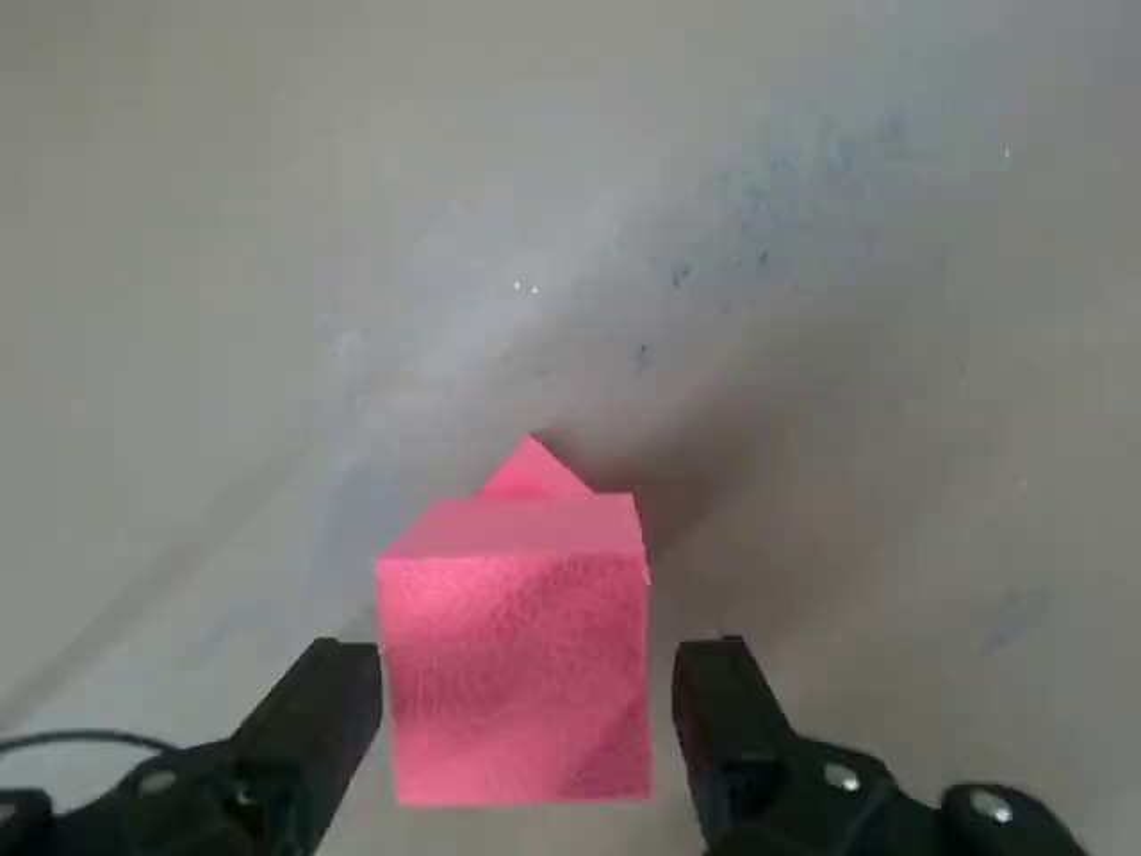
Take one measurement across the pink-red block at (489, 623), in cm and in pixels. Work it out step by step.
Real size ≈ 5.9 cm
Endpoints: (382, 628), (646, 616)
Size in pixels = √((646 − 382)² + (628 − 616)²) = 264 px
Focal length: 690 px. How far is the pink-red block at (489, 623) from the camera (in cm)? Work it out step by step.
Distance = focal length × real size ÷ size in pixels = 690 × 5.9 ÷ 264 = 15.4 cm
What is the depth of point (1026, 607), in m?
0.273
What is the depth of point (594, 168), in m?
0.254
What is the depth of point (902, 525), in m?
0.270
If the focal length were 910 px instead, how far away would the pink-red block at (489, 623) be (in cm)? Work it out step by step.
Distance = focal length × real size ÷ size in pixels = 910 × 5.9 ÷ 264 = 20.3 cm
